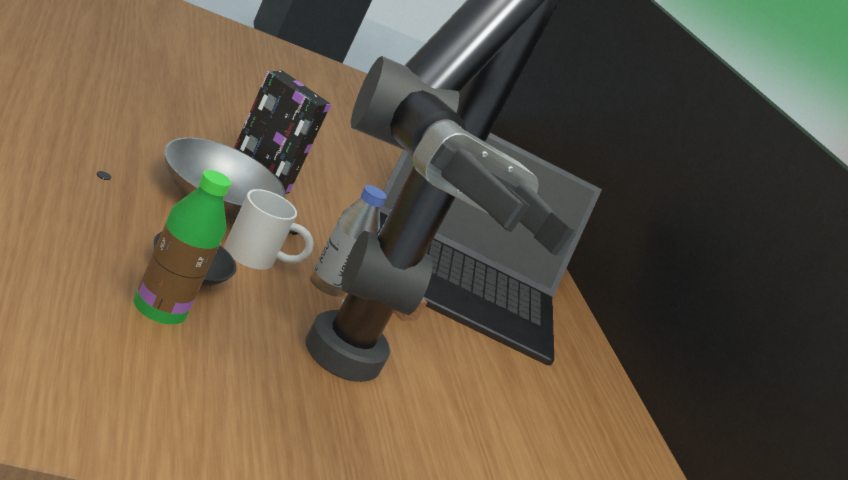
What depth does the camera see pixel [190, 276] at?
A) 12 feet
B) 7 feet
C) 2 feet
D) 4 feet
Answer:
D) 4 feet
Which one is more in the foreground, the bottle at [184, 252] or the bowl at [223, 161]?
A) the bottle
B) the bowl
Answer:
A) the bottle
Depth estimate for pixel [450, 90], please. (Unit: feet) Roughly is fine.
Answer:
3 feet
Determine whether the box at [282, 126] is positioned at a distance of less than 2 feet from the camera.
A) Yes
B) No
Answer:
B) No
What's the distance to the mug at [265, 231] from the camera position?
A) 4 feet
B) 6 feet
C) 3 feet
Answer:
A) 4 feet
